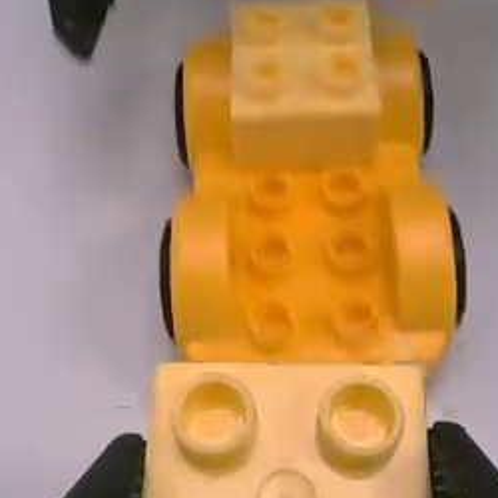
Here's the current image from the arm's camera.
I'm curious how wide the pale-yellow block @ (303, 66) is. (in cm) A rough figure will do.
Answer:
3 centimetres
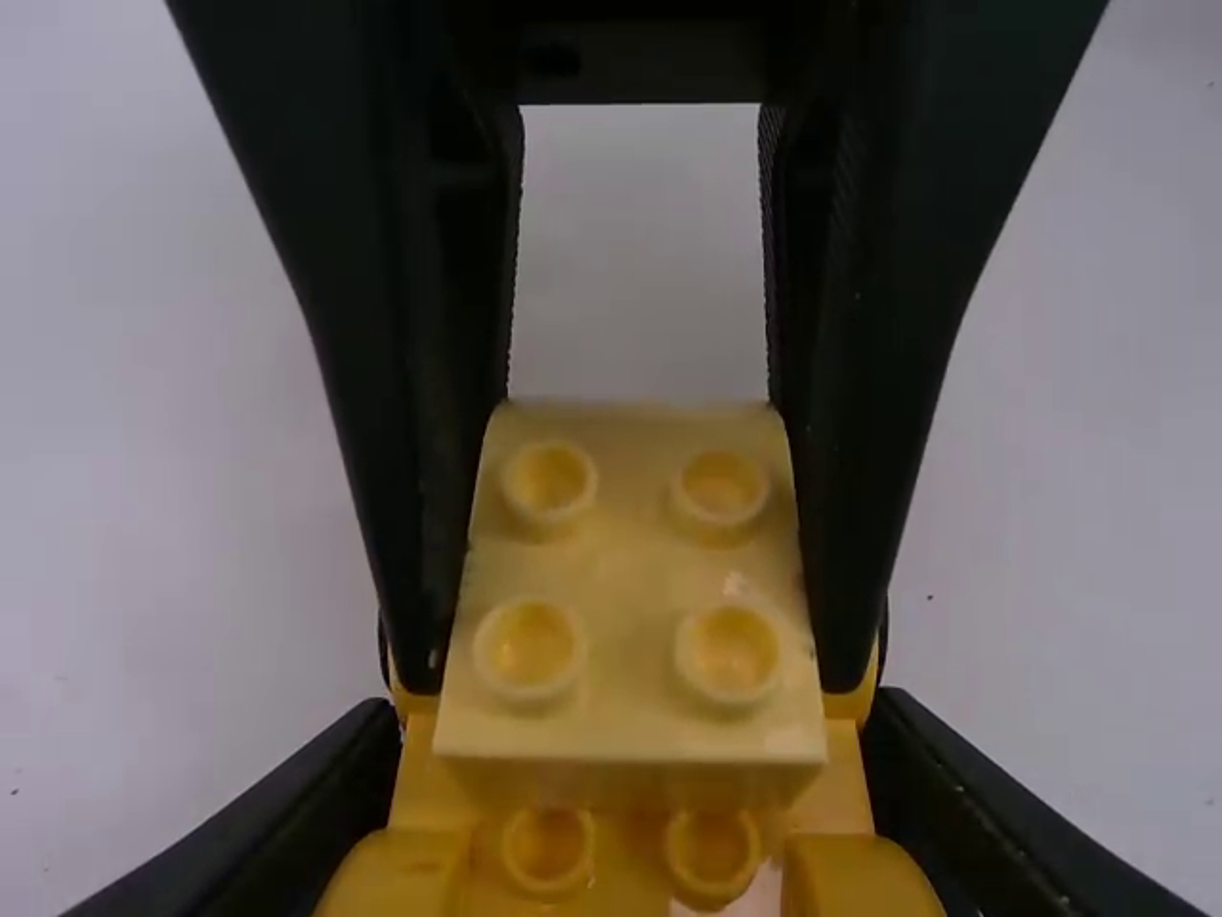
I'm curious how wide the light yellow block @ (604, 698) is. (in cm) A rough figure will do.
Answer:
3 centimetres
